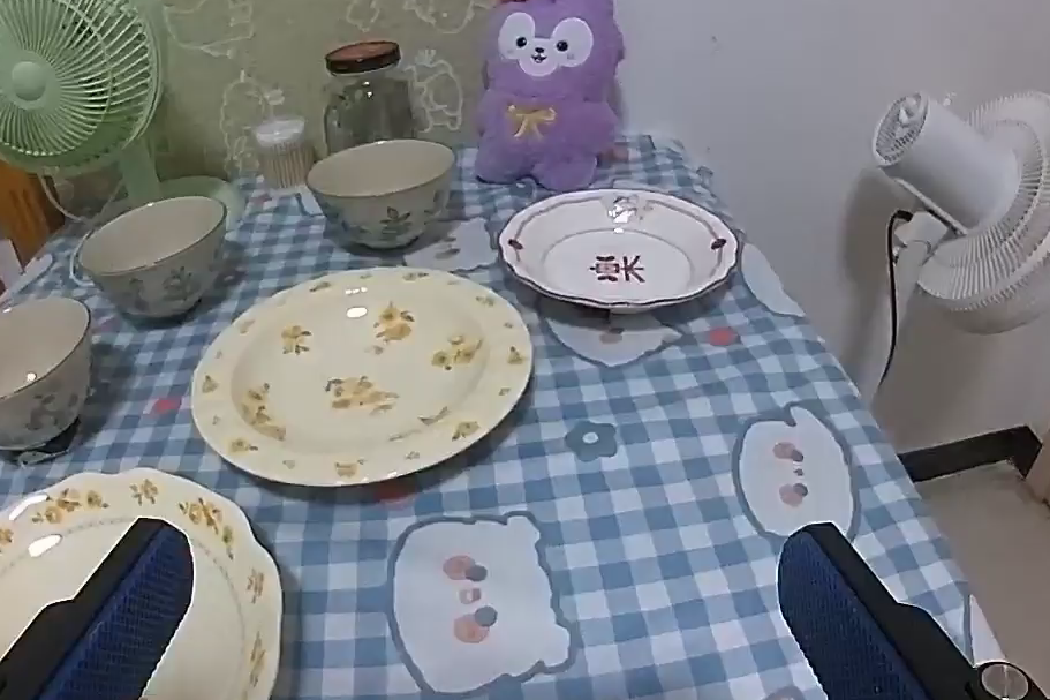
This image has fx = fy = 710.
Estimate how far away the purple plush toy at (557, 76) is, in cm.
67.6
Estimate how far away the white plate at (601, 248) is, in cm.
52.2
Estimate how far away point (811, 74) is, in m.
0.739
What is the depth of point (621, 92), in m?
0.746
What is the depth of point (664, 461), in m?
0.375
